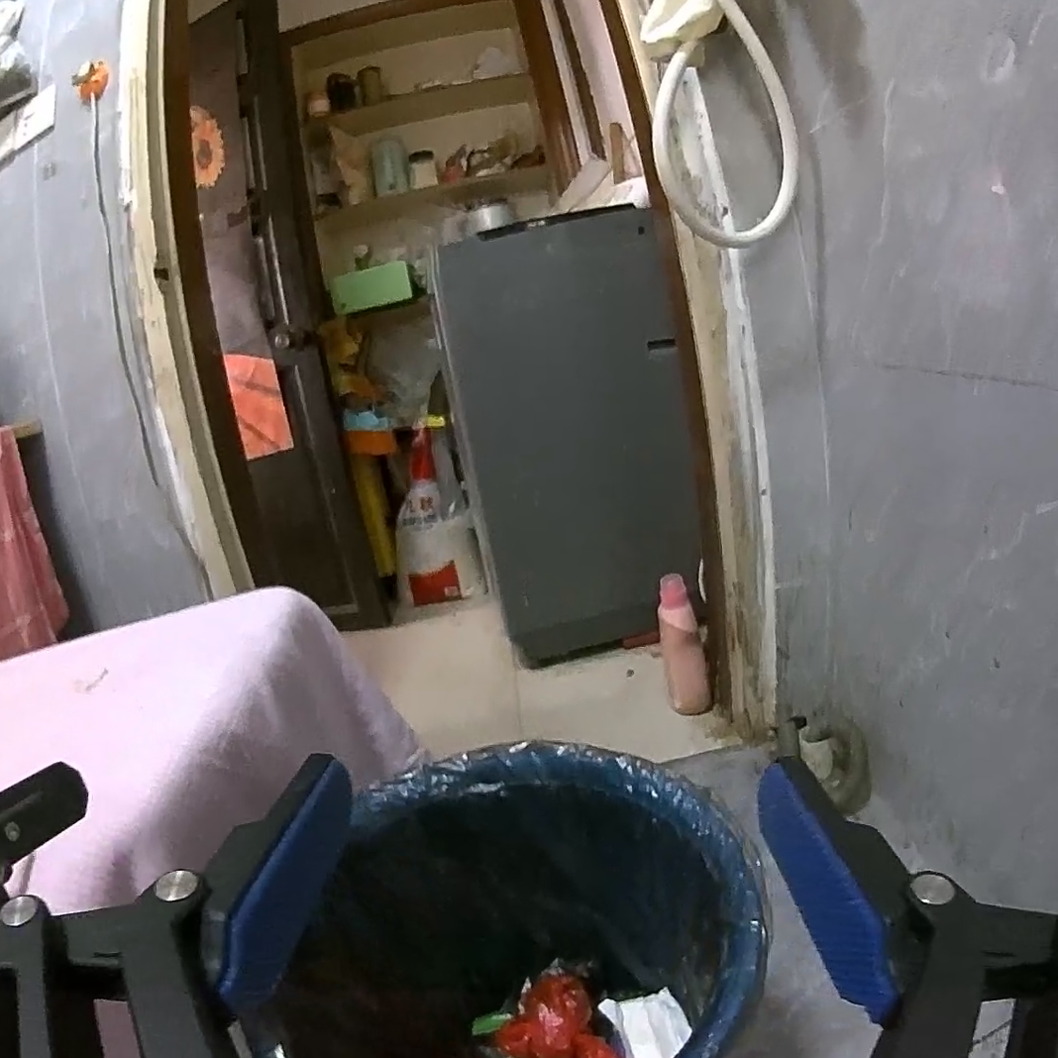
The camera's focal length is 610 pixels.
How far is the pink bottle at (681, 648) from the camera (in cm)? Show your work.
Real size ≈ 24.2 cm
Edges: (669, 574), (693, 714)
Apparent size = √((693 - 669)² + (714 - 574)²) = 142 px
Distance = focal length × real size / apparent size = 610 × 24.2 / 142 = 104.0 cm
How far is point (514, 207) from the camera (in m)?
1.694
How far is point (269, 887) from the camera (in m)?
0.074
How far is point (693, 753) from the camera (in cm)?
91.5
